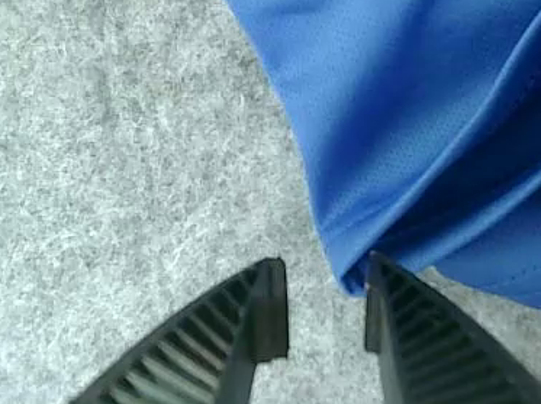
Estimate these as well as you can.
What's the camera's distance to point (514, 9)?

around 13.5 cm

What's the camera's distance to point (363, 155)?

around 14.5 cm

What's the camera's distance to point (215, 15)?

around 17.6 cm

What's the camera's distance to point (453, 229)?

around 14.0 cm

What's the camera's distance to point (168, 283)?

around 18.8 cm

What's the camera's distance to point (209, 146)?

around 18.0 cm

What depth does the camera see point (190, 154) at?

around 18.2 cm

